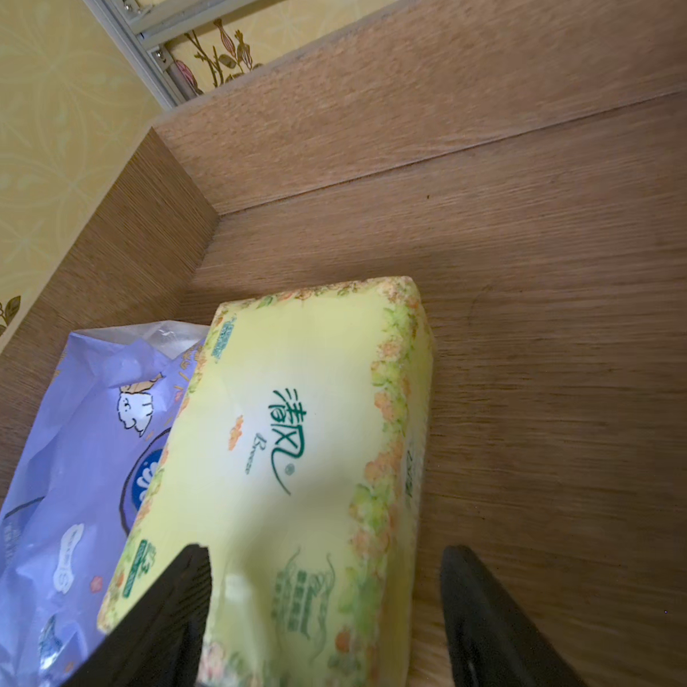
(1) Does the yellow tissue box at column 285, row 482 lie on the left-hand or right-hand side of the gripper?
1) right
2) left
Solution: 2
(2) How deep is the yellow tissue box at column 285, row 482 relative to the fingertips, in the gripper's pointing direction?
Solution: 20mm.
